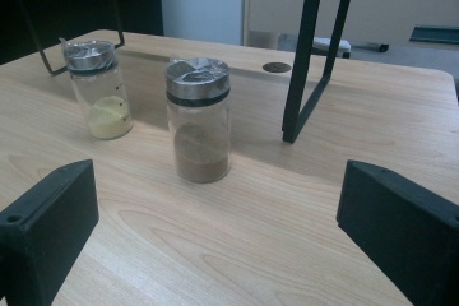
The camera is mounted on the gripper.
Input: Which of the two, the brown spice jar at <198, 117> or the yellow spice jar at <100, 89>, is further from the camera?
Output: The farther one is the yellow spice jar.
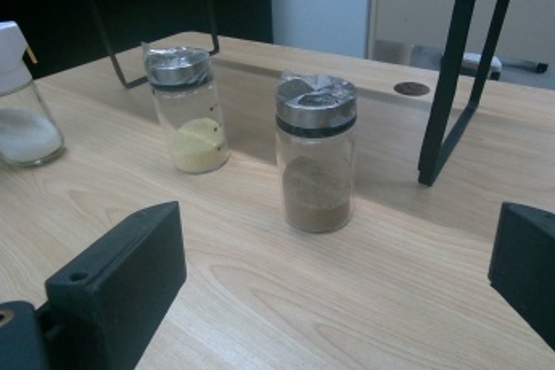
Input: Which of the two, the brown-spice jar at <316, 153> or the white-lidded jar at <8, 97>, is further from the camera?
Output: The farther one is the white-lidded jar.
